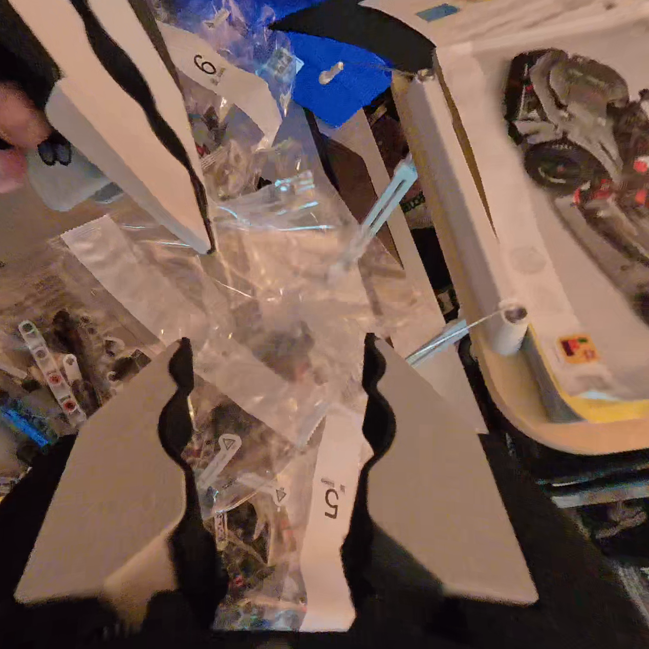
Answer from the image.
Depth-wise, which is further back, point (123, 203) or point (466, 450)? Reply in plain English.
As for point (123, 203) and point (466, 450), the farther away is point (123, 203).

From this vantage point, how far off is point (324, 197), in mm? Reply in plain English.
The picture puts point (324, 197) at a depth of 527 millimetres.

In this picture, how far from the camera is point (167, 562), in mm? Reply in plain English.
Seen from the camera, point (167, 562) lies at a depth of 61 millimetres.

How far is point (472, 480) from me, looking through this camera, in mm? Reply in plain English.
The scene depth at point (472, 480) is 80 millimetres.

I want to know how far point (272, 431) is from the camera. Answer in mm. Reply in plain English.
In camera coordinates, point (272, 431) has a depth of 259 millimetres.

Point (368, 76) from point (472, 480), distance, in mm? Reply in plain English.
The segment joining point (368, 76) and point (472, 480) has a length of 600 millimetres.

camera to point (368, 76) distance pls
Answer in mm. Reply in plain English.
The scene depth at point (368, 76) is 578 millimetres.

